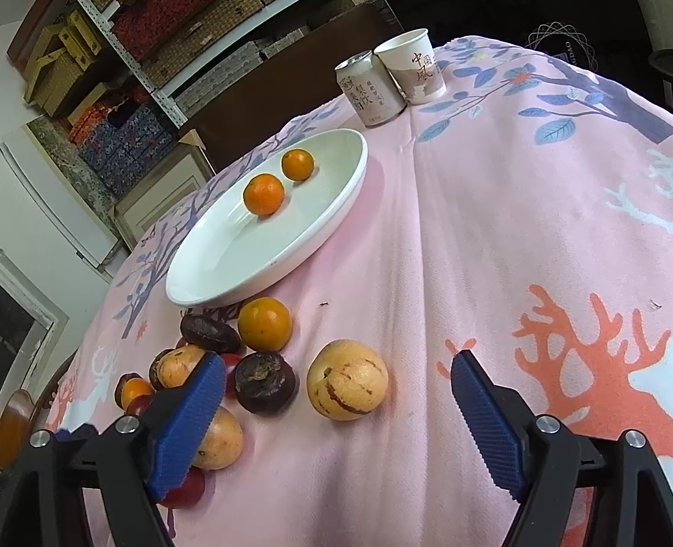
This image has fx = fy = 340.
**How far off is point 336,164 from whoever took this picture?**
It's roughly 360 mm from the lens.

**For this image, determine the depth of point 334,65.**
Roughly 1022 mm from the viewpoint.

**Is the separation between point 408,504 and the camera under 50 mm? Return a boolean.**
false

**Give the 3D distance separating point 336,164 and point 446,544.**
They're about 349 mm apart.

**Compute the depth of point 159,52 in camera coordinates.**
I'd estimate 965 mm.

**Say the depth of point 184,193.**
Somewhere near 1301 mm.

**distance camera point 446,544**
95 mm or so.

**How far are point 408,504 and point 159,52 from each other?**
~1448 mm

